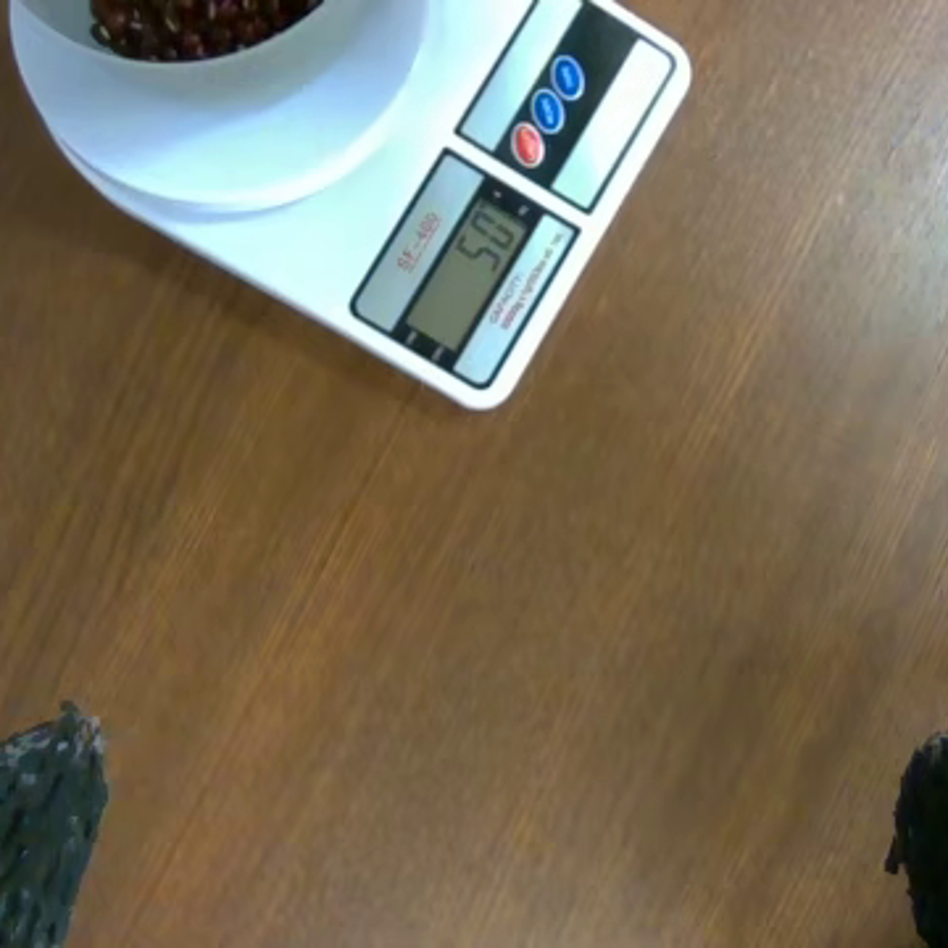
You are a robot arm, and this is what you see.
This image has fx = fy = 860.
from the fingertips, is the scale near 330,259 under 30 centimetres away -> yes
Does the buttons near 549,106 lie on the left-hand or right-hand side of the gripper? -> right
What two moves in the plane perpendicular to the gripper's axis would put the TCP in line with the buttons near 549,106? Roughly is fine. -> 1 centimetre right, 6 centimetres up
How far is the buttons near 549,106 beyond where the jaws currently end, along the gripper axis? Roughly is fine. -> approximately 26 centimetres
